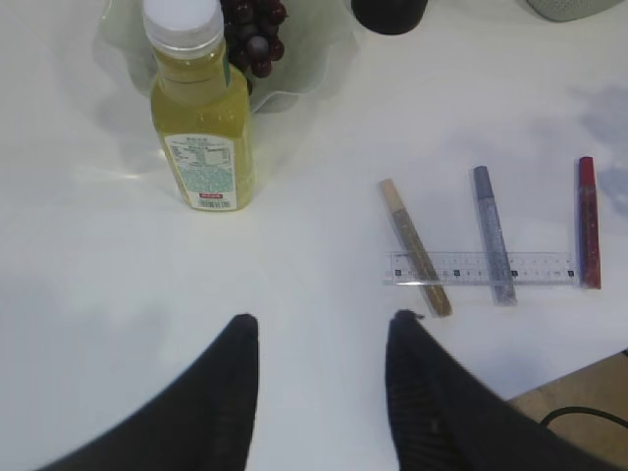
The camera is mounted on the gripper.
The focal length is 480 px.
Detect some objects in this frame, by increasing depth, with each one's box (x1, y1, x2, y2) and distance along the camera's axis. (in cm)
1. yellow juice bottle: [143, 0, 254, 212], 29.1 cm
2. brown pen: [380, 179, 451, 317], 40.1 cm
3. purple grape bunch: [221, 0, 288, 78], 40.7 cm
4. gray pen: [474, 166, 517, 305], 41.4 cm
5. clear plastic ruler: [385, 252, 579, 286], 41.7 cm
6. dark red pen: [579, 157, 602, 289], 44.8 cm
7. white bowl: [99, 0, 354, 112], 47.2 cm

